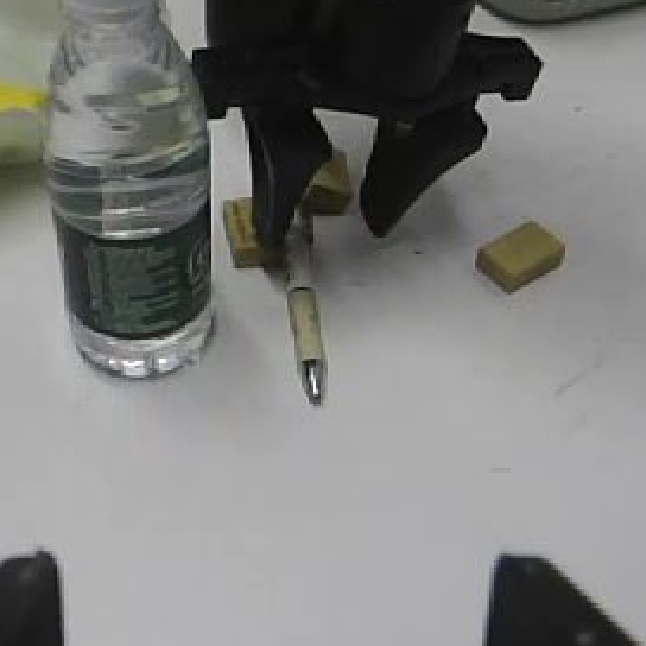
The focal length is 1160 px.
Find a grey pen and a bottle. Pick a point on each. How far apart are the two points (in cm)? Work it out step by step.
Grey pen: at (305, 366), depth ≈ 46.0 cm
Bottle: at (127, 119), depth ≈ 36.6 cm
Difference across the image ≈ 10.1 cm
Depth difference = 46.0 − 36.6 = 9.4 cm
Distance = √(difference across the image² + depth difference²) = √(10.1² + 9.4²) = 13.8 cm
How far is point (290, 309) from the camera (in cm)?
48.3
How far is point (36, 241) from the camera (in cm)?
51.0
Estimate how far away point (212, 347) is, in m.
0.468
